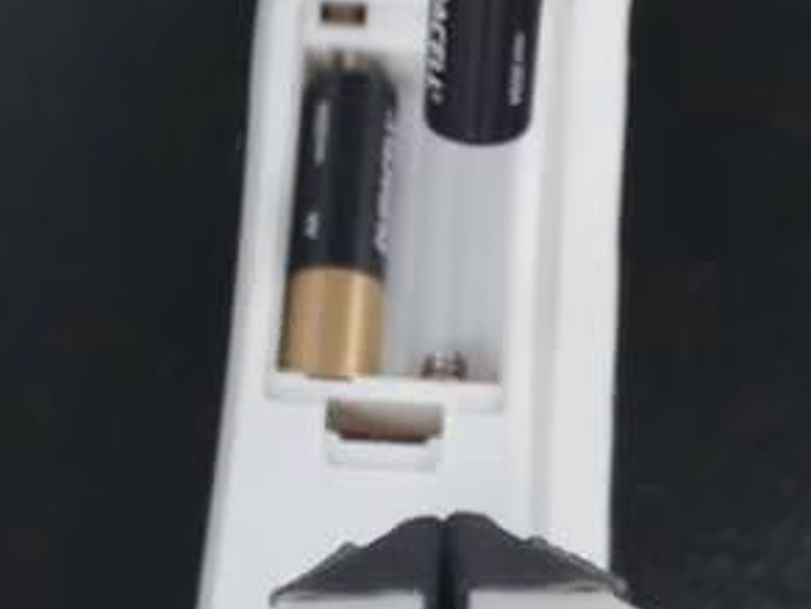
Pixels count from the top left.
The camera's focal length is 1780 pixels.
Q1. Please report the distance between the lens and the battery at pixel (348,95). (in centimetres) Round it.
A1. 25 cm

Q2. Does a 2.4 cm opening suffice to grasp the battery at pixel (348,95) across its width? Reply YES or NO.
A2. YES

